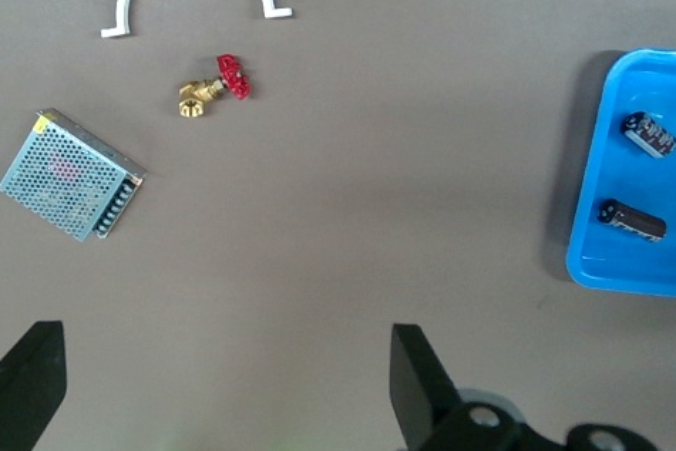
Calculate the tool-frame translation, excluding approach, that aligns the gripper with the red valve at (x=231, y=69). Left 2.2 centimetres, then up 10.5 centimetres.
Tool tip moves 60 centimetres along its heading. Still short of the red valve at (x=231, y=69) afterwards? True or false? False.
